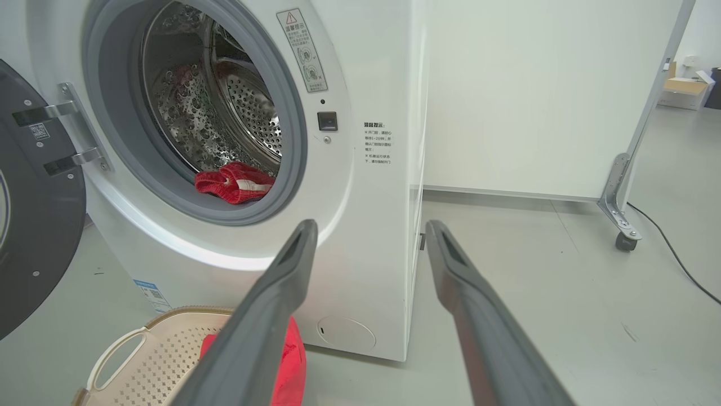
The image puts pixel 191,175 at a depth of 0.46 m.
Pixel 601,210 and pixel 490,76 differ in depth, and the closer of them is pixel 490,76.
In the comparison between pixel 375,245 and pixel 203,101, the closer to the camera is pixel 375,245.
From the lens, pixel 131,161 is about 0.39 m away.
Measured from the camera, pixel 483,233 is 0.82 m away.
